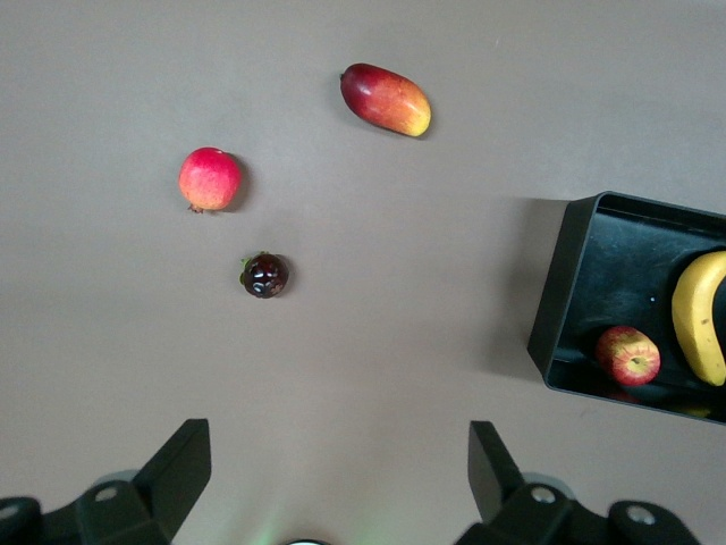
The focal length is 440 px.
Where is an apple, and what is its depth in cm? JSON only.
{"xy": [627, 357], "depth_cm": 55.4}
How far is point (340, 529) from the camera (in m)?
0.69
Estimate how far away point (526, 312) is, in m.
0.62
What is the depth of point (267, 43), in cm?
57.4
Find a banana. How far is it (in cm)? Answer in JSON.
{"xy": [701, 317], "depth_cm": 56.0}
